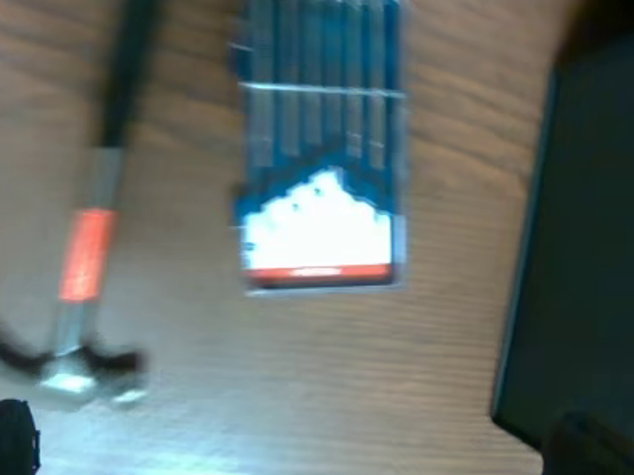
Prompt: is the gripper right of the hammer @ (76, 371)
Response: yes

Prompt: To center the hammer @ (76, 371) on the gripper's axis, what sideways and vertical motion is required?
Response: left 0.08 meters, down 0.06 meters

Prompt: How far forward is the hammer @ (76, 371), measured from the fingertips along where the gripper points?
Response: 0.09 meters

